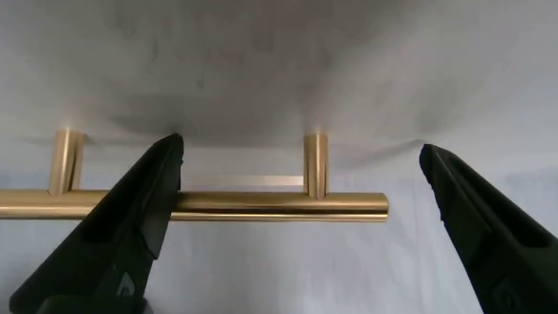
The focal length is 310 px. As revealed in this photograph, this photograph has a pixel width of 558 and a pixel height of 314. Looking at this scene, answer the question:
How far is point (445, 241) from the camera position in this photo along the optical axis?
1.703 feet

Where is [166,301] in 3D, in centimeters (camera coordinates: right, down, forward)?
(-17.4, 22.3, 48.3)

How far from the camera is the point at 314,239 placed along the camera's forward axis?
507mm

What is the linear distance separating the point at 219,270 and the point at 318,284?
0.159 metres

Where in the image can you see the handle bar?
[245, 204]

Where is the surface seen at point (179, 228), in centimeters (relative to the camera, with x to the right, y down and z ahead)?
(-15.9, 11.4, 50.0)

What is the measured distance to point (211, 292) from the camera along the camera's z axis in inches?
19.19

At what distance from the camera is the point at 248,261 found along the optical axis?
19.57 inches

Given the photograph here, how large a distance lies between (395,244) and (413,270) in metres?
0.050

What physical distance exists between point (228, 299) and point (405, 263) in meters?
0.290

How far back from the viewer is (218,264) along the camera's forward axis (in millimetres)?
495

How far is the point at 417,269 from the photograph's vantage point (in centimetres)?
50.7

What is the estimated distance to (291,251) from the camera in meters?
0.502

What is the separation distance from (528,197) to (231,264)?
0.521 m

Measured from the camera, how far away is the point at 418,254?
0.513 metres
